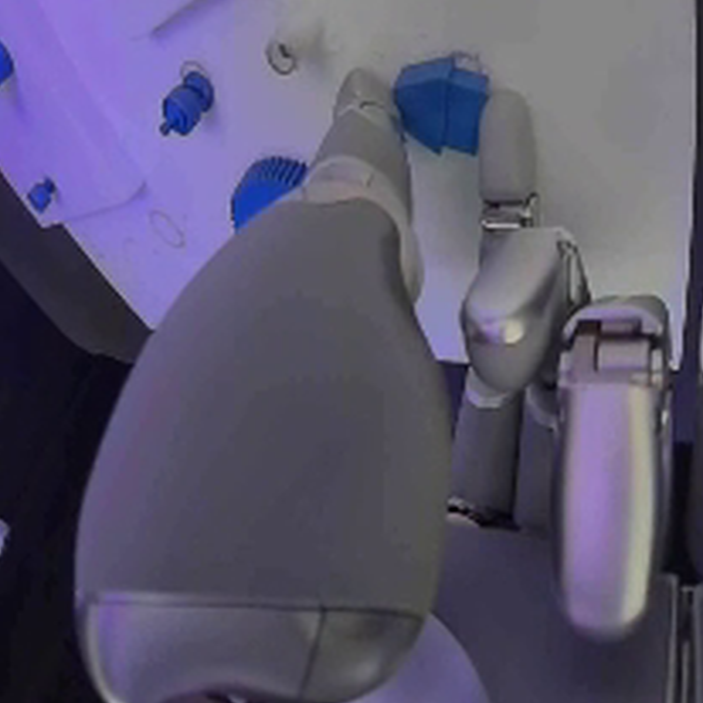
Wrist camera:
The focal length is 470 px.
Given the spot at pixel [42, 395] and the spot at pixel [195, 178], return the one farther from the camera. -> the spot at pixel [42, 395]
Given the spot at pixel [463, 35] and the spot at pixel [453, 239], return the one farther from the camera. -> the spot at pixel [453, 239]
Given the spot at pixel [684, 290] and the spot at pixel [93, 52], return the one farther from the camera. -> the spot at pixel [93, 52]
